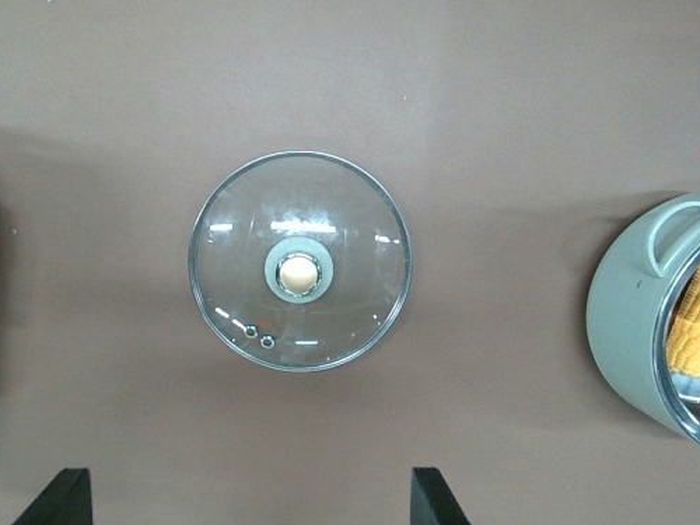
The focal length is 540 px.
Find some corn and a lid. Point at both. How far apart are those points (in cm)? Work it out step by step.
Corn: pixel (697, 339), depth: about 50.2 cm
Lid: pixel (300, 248), depth: about 55.6 cm
Difference in the image plane: about 38.1 cm
Depth difference = 55.6 - 50.2 = 5.4 cm
Straight-line distance = sqrt(difference in the image plane^2 + depth difference^2) = sqrt(38.1^2 + 5.4^2) = 38.5 cm
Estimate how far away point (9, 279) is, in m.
0.598
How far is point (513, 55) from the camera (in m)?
0.547
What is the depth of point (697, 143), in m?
0.557
